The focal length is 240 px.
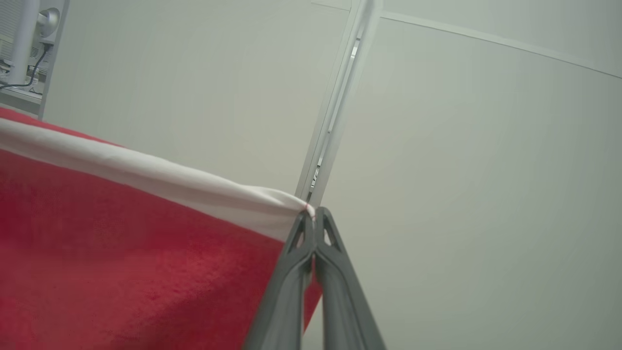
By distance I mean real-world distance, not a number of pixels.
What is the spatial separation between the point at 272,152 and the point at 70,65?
2.449ft

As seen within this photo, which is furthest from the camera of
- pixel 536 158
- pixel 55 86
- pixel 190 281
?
pixel 55 86

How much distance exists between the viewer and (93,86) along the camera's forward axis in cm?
73.6

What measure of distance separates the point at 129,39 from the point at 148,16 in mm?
91

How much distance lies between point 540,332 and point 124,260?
2.802 ft

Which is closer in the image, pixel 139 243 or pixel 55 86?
pixel 139 243

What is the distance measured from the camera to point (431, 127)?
0.592m

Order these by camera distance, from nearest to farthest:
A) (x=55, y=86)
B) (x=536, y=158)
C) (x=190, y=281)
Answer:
(x=190, y=281) < (x=536, y=158) < (x=55, y=86)

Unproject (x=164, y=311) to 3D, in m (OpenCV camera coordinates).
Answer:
(-0.071, 0.067, 0.115)

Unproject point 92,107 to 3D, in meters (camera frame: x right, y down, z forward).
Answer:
(-0.691, -0.210, 0.738)

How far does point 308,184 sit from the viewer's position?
654 millimetres

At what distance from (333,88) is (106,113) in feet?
2.309

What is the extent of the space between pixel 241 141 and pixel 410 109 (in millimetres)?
456

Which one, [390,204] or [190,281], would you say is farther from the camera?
[390,204]

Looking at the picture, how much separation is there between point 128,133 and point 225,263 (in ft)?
2.656

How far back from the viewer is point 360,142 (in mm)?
624

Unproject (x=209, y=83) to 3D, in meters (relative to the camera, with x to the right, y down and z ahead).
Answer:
(-0.288, -0.259, 0.684)

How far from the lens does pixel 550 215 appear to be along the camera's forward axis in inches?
21.45

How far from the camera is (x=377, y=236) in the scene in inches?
24.39

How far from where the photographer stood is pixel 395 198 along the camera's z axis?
0.611 metres

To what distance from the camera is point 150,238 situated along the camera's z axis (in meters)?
0.123

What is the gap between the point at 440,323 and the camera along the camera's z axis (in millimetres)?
591

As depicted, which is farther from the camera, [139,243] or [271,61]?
[271,61]
